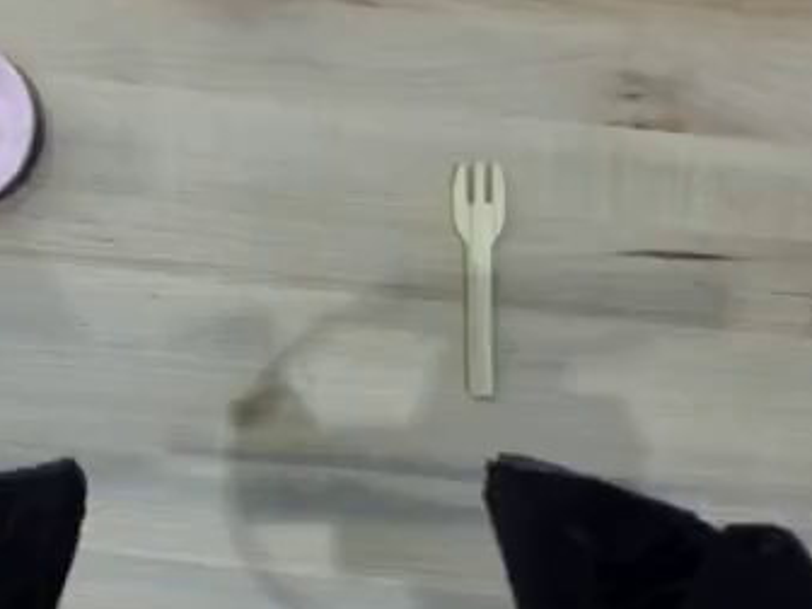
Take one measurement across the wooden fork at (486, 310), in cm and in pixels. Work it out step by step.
Actual size ~ 11.4 cm
Edges: (476, 161), (492, 395)
Size in pixels = sqrt((492 - 476)**2 + (395 - 161)**2) = 235 px
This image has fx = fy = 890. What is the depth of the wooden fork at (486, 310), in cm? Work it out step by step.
Depth = focal length * actual size / size in pixels = 890 * 11.4 / 235 = 43.2 cm
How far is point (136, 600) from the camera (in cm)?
45.8
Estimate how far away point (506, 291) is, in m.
0.435
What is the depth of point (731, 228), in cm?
42.8
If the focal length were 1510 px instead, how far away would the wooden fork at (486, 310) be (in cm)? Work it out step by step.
Depth = focal length * actual size / size in pixels = 1510 * 11.4 / 235 = 73.3 cm
